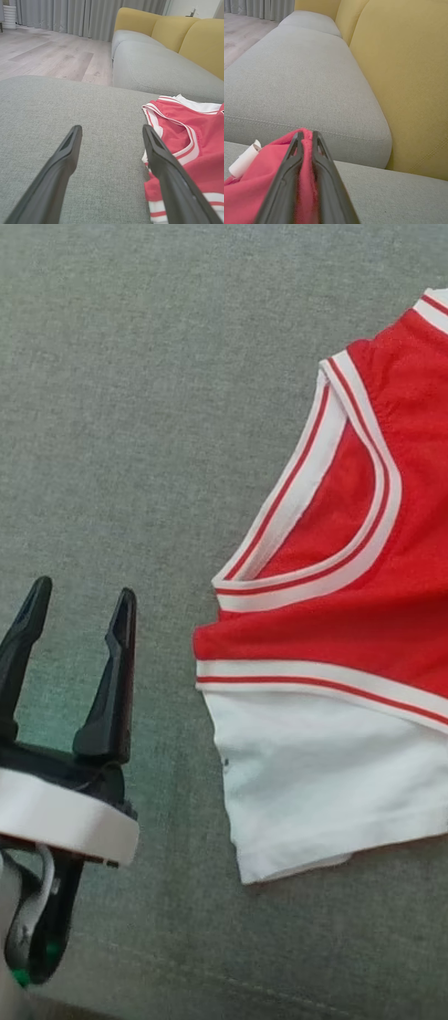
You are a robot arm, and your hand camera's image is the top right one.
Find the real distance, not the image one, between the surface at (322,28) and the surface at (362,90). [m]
From the surface at (322,28) to the surface at (362,90) it is 0.981 m.

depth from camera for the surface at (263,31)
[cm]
Along the camera's viewing axis, the surface at (263,31) is 212.5 cm out.

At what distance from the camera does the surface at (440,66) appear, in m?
The distance from the camera to the surface at (440,66) is 0.413 m.

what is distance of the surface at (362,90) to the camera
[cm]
Seen from the camera, the surface at (362,90) lies at a depth of 57.6 cm.

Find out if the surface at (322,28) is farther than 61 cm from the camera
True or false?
true

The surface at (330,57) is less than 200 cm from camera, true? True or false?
true

